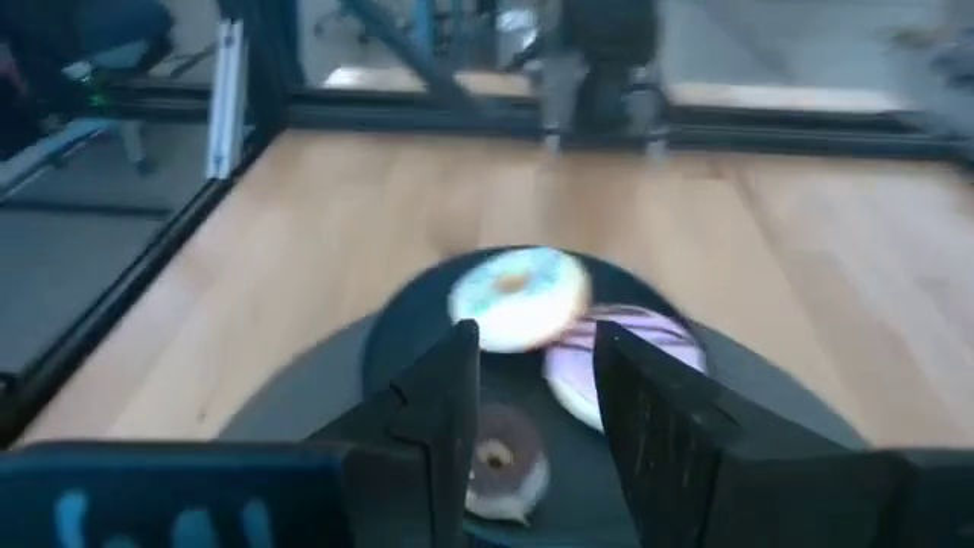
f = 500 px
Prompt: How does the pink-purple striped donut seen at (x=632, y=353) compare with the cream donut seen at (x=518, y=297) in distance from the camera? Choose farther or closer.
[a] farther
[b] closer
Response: b

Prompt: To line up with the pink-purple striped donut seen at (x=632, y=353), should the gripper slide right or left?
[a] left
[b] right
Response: b

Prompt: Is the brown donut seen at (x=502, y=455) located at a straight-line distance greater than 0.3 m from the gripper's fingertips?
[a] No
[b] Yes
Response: a

